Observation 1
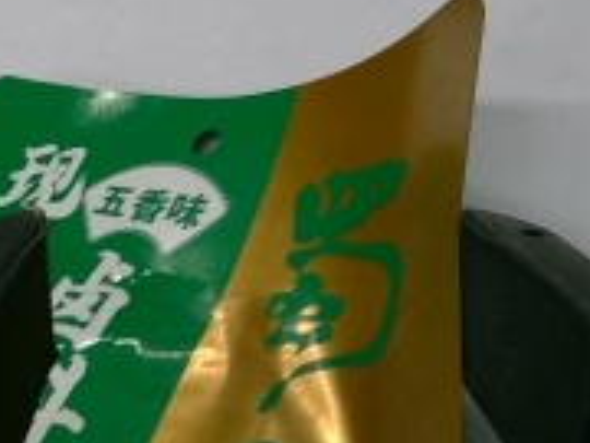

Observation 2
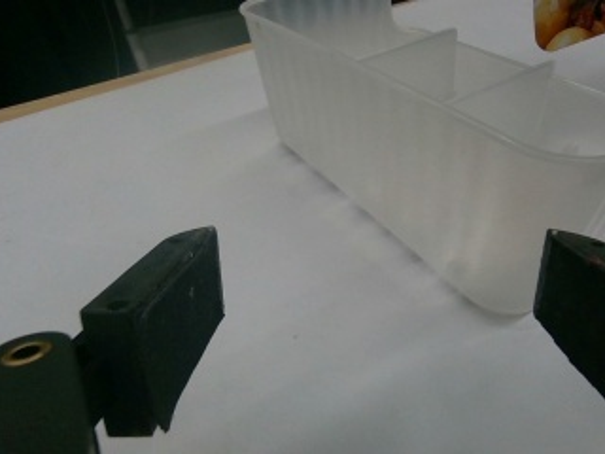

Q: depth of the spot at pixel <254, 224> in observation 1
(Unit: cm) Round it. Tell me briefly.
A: Somewhere near 15 centimeters.
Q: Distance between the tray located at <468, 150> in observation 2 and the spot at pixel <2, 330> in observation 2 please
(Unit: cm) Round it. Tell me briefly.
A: Best guess: 23 centimeters.
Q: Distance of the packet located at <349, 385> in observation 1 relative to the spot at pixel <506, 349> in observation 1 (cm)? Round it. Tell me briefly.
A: approx 2 centimeters
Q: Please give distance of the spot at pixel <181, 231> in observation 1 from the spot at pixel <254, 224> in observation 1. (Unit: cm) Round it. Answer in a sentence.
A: The distance is about 2 centimeters.
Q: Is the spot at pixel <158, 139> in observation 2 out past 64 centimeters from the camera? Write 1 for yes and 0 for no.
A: 0
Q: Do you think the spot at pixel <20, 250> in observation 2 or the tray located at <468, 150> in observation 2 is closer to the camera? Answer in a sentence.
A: I'd say the tray located at <468, 150> in observation 2.
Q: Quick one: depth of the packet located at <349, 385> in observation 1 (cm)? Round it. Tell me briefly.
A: Somewhere near 10 centimeters.
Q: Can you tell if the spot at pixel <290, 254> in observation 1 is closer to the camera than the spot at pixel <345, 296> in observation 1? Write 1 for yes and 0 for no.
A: 0
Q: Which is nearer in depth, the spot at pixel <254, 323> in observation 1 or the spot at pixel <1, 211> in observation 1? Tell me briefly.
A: Should be the spot at pixel <254, 323> in observation 1.
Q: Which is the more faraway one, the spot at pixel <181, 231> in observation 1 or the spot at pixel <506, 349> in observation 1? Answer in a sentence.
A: The spot at pixel <181, 231> in observation 1 is deeper.
